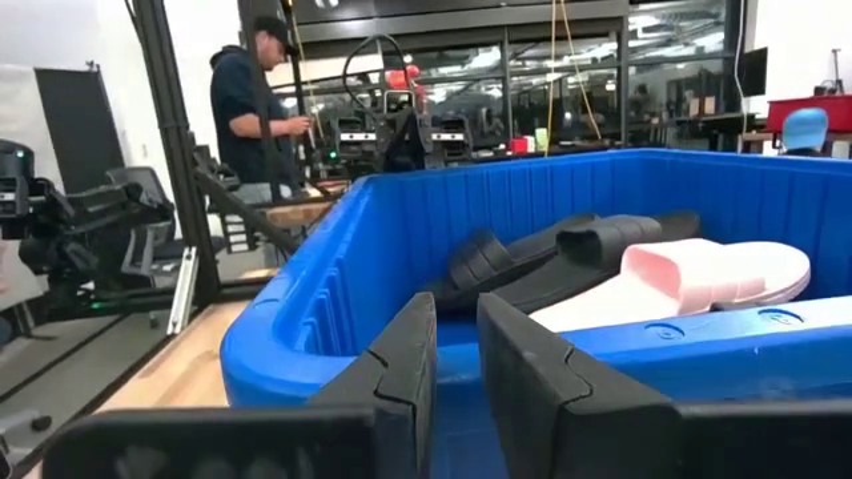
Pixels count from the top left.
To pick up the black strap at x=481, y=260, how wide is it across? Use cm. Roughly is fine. Something like 8 cm.
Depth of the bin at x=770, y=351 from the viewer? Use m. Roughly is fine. Roughly 0.11 m.
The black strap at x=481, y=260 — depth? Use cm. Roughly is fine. 57 cm, roughly.
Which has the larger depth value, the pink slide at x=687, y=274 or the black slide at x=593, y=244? The black slide is farther.
